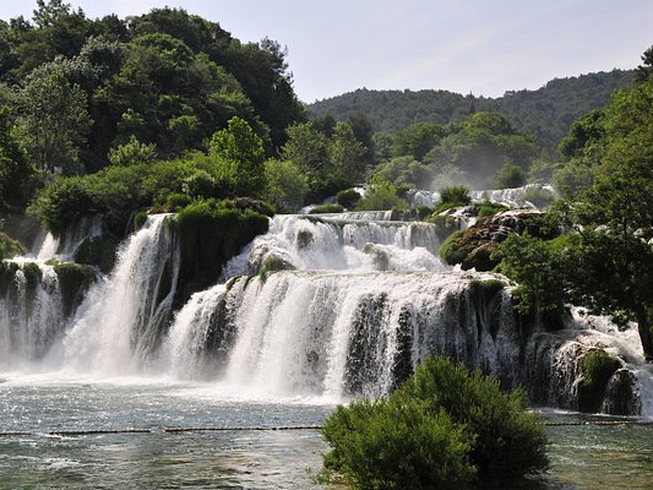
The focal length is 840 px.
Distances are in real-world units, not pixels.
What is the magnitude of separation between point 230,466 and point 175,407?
10.5 meters

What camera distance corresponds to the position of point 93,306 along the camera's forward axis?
145 ft

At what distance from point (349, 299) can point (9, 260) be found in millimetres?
21636

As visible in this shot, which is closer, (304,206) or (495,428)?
(495,428)

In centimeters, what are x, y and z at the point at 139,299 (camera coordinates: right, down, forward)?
(-964, 280, 4360)

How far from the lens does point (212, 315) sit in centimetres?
3674

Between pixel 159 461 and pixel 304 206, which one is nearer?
pixel 159 461

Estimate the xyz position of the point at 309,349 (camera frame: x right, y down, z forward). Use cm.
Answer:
(-64, 392, 3158)

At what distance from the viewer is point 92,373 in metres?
40.7

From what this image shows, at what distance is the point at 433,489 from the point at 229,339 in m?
23.8

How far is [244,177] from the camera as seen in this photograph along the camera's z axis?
58.0m

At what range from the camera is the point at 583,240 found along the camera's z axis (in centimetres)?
2719

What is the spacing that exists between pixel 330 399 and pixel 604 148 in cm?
3371

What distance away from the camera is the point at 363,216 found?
179 ft

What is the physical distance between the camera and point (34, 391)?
3184 cm

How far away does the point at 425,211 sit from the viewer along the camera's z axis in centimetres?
5771

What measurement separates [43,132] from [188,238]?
1016 inches

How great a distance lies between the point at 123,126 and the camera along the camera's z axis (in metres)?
76.8

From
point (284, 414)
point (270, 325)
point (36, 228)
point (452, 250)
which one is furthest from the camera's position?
point (36, 228)

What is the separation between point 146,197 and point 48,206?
5.63m

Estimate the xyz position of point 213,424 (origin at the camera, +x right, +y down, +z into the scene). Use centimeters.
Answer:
(-312, 497, 2341)

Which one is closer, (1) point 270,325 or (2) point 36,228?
(1) point 270,325

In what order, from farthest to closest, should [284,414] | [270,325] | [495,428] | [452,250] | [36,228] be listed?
[36,228] > [452,250] > [270,325] > [284,414] > [495,428]
